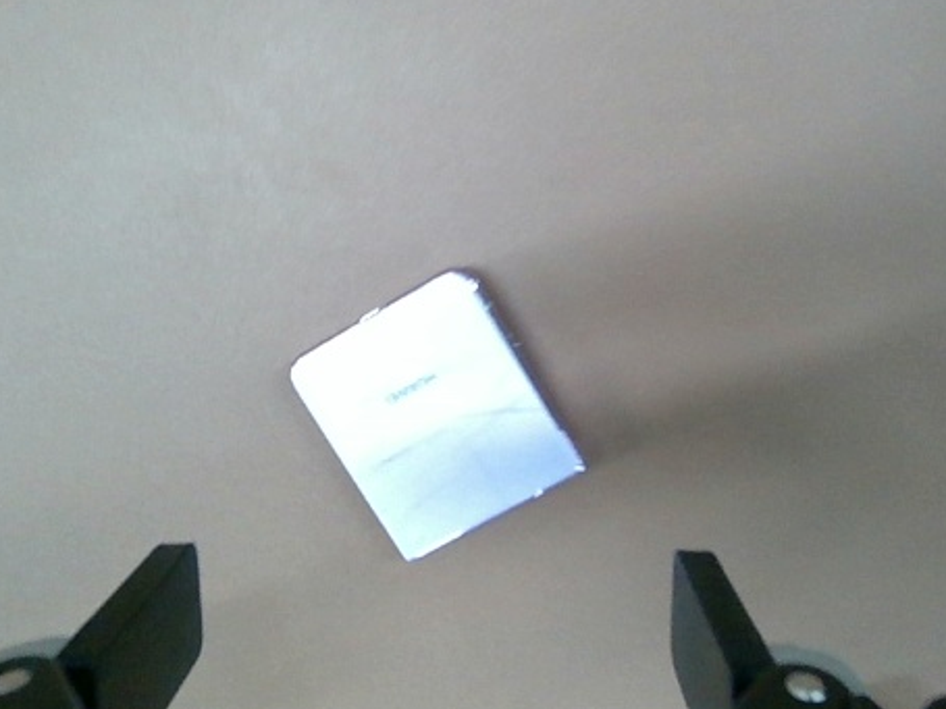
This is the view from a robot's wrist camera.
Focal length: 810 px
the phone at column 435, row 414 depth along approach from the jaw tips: 12.1 cm
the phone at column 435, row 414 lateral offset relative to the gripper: 0.9 cm to the left
